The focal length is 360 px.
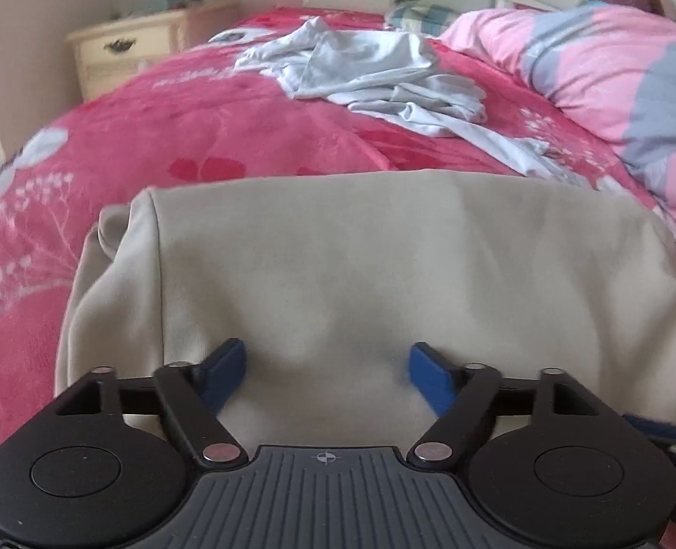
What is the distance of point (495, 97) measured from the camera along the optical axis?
49.1 centimetres

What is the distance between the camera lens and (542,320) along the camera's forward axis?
0.485 ft

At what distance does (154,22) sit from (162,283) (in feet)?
3.55

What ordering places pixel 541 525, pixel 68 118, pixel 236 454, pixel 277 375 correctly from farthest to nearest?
1. pixel 68 118
2. pixel 277 375
3. pixel 236 454
4. pixel 541 525

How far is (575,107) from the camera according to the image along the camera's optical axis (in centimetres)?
45.4

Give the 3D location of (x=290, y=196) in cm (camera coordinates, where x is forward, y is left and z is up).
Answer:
(21.1, 2.9, 4.7)

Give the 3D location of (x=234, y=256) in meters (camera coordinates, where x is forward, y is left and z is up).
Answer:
(0.176, 0.052, 0.009)

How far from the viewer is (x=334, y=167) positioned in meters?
0.30

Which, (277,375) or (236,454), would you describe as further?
(277,375)

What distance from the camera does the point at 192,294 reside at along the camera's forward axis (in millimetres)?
158

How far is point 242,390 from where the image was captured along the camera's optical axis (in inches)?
5.21

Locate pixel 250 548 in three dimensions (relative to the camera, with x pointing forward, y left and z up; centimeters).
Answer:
(4.0, 1.2, -4.0)

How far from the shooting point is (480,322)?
5.82 inches

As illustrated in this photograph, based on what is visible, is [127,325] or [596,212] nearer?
[127,325]

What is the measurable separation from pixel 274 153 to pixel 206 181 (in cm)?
7.2

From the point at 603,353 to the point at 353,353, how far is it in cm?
12.3

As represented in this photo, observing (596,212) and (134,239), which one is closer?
(134,239)

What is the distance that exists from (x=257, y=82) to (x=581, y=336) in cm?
48.1

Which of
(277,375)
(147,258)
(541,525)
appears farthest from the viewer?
(147,258)

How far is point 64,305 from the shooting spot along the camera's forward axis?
0.17m

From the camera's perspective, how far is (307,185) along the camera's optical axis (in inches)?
8.61

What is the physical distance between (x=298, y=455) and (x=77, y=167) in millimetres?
354

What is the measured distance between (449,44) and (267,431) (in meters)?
0.90
